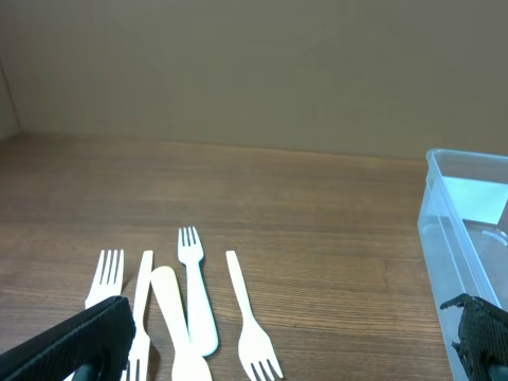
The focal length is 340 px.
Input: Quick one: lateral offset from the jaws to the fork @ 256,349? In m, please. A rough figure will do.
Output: left by 0.03
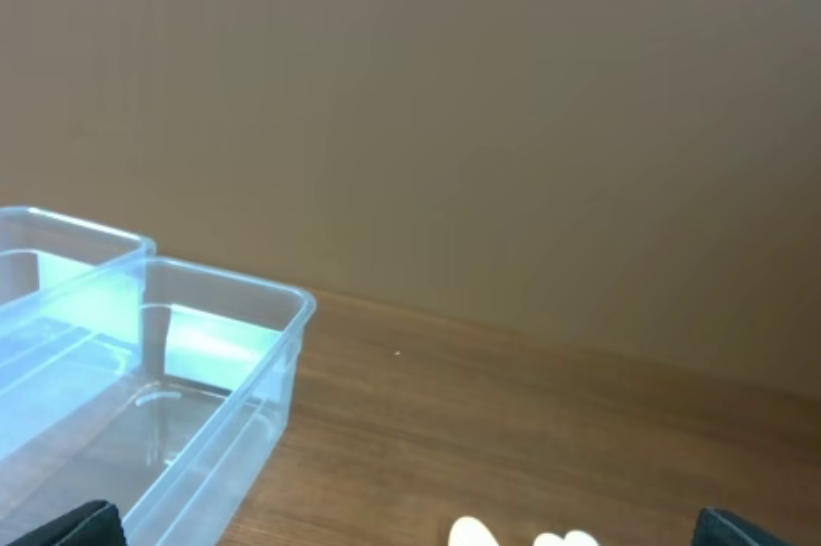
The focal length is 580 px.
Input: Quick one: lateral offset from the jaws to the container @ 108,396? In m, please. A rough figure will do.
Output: left by 0.21
